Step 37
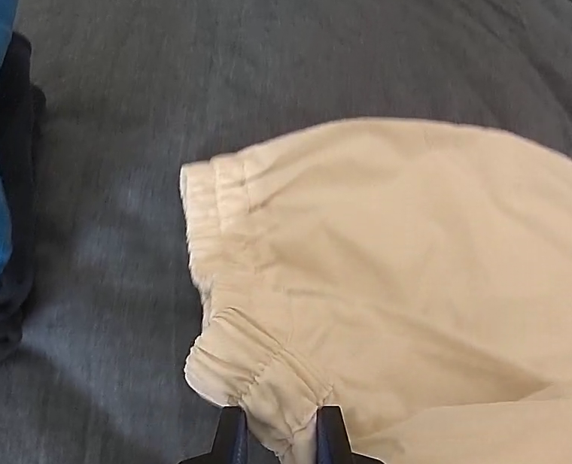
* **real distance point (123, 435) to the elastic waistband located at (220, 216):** 12.9cm.
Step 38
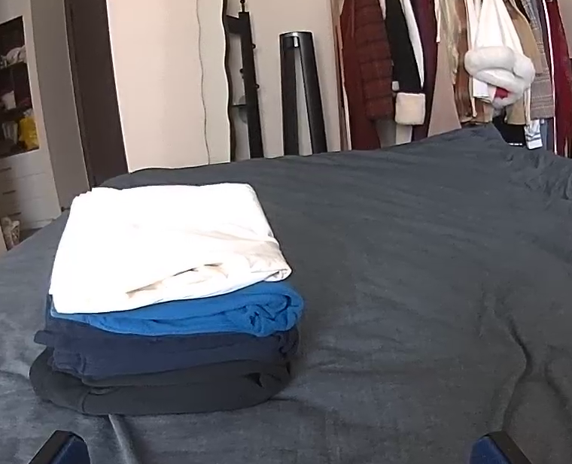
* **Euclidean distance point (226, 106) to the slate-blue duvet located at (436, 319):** 167.3cm.
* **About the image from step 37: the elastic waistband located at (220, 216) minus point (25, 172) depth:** 5.7cm.
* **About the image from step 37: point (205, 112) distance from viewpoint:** 31.3cm.
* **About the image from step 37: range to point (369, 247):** 27.0cm.
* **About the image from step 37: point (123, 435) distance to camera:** 19.8cm.
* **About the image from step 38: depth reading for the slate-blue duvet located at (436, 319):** 53.9cm.
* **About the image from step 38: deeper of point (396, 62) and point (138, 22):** Point (138, 22).
